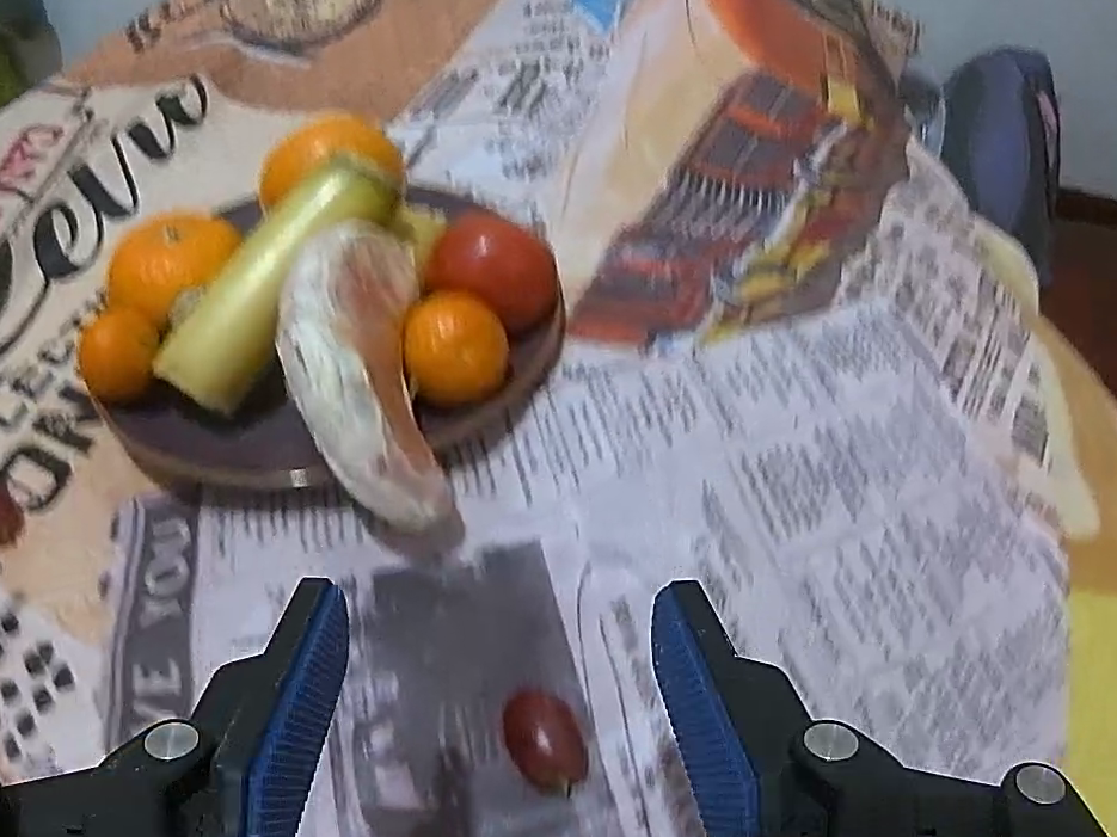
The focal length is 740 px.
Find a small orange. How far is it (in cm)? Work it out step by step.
Location: (453, 333)
Opposite edges: (456, 291), (456, 405)
Span in the image = 405 - 291 = 114 px
Physical span ≈ 3.8 cm
Depth = focal length · physical span / span in the image = 740 · 3.8 / 114 = 24.7 cm
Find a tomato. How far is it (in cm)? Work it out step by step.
Location: (486, 257)
Opposite edges: (438, 239), (555, 302)
Span in the image = √((555 - 438)² + (302 - 239)²) = 133 px
Physical span ≈ 4.9 cm
Depth = focal length · physical span / span in the image = 740 · 4.9 / 133 = 27.3 cm
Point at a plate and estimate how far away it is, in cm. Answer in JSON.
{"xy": [253, 451], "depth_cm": 24.3}
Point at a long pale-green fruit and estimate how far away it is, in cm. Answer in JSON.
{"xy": [214, 355], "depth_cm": 23.9}
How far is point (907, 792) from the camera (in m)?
0.06
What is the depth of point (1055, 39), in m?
1.01
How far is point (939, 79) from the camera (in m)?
1.15
